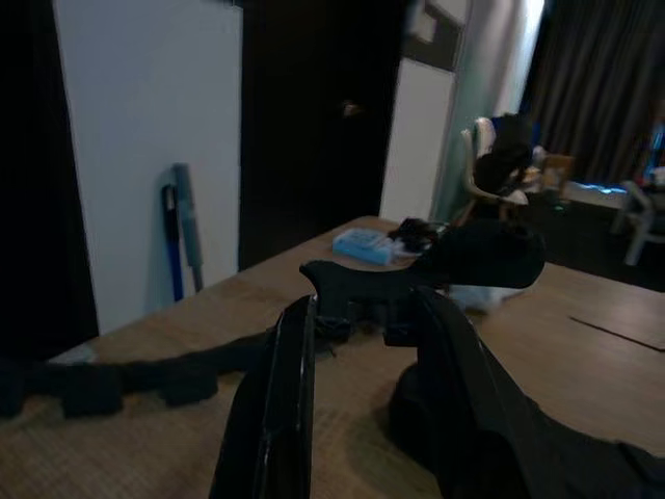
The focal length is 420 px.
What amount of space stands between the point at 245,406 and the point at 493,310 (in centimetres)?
45.6

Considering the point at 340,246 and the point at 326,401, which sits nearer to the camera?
the point at 326,401

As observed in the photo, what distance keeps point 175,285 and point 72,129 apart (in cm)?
35.2

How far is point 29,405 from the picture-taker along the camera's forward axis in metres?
0.271

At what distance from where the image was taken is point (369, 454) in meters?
0.262

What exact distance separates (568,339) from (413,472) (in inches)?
10.74

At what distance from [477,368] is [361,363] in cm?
28.7

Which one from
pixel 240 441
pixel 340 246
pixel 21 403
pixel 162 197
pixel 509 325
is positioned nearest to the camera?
pixel 240 441

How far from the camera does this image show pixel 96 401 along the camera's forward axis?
0.267m

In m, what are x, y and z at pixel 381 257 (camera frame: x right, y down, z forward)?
(0.065, 0.018, 0.557)

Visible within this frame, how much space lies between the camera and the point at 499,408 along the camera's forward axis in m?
0.067

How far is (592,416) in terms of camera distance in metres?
0.324

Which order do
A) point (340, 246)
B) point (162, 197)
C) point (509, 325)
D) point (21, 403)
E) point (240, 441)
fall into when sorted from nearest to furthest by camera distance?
point (240, 441) → point (21, 403) → point (509, 325) → point (340, 246) → point (162, 197)

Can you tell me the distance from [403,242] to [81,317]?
1.837 feet

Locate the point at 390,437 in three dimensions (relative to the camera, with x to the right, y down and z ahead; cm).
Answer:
(3.8, 12.7, 27.6)

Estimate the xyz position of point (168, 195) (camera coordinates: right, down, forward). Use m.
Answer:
(-0.324, -0.093, 0.840)

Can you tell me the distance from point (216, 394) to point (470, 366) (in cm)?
25.6

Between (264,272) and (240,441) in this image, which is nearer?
(240,441)

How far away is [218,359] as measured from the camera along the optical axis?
310mm

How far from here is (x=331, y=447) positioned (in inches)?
10.38

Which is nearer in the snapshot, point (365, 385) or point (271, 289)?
point (365, 385)

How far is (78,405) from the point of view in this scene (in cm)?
26.5

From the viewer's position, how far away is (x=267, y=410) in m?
0.067
